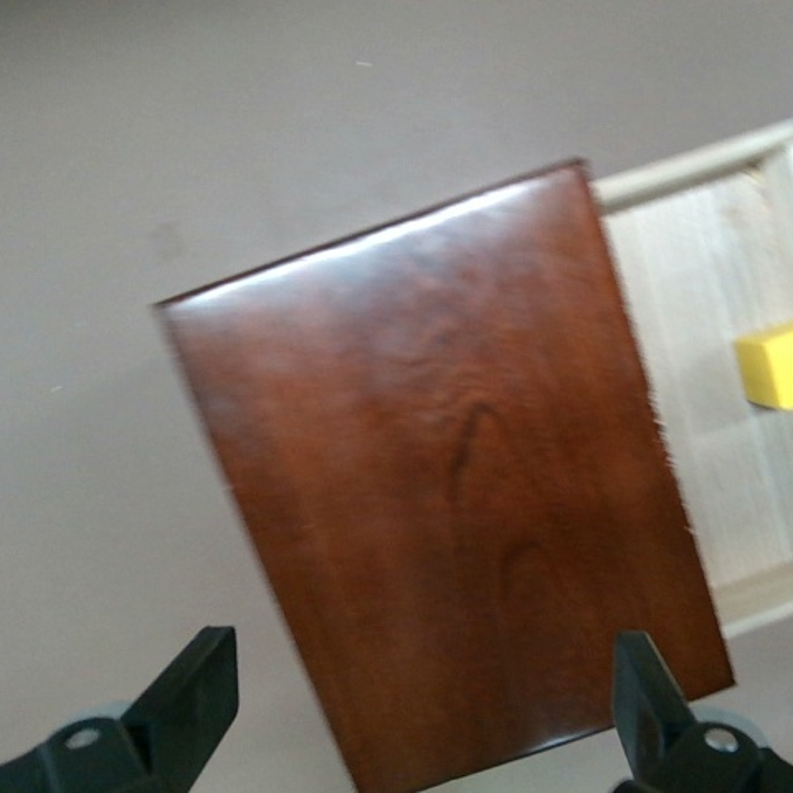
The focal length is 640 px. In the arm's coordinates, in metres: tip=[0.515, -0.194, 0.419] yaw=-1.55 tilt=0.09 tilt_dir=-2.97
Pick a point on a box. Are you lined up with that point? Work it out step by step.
Box: pixel (446, 479)
Spot straight below the gripper: (444, 444)
Gap right in the picture ≈ 0.001 m
Gap up in the picture ≈ -0.021 m
Picture right, in the arm's axes = (cos(yaw), sin(yaw)) = (cos(-1.55), sin(-1.55)) = (0.021, -1.000)
Picture up, in the arm's axes = (-sin(yaw), cos(yaw)) = (1.000, 0.021)
Move = gap right · picture right + gap up · picture up = 0.001 · (0.021, -1.000) + (-0.021) · (1.000, 0.021) = (-0.021, -0.001) m
Target = tip + move = (0.515, -0.194) + (-0.021, -0.001) = (0.494, -0.195) m
Distance to move = √((-0.021)² + (-0.001)²) = 0.021 m
Lined up (within 0.02 m)? 0.021 ≥ 0.02, so no
